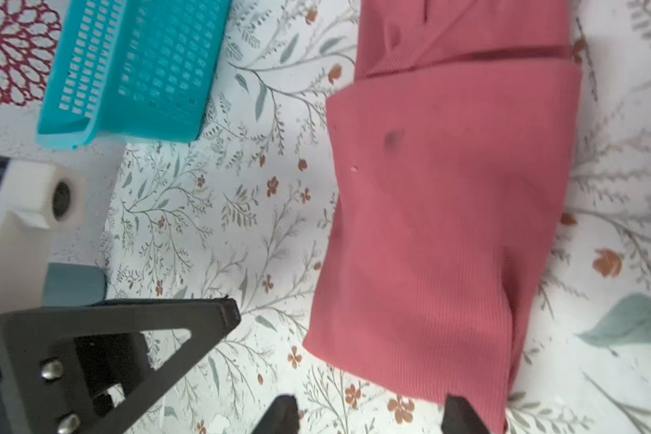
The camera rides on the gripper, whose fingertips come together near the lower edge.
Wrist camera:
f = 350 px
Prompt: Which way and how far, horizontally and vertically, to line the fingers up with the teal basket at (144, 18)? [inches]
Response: 8.3 to the left, then 3.7 up

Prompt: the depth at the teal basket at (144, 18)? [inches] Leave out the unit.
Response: 13.1

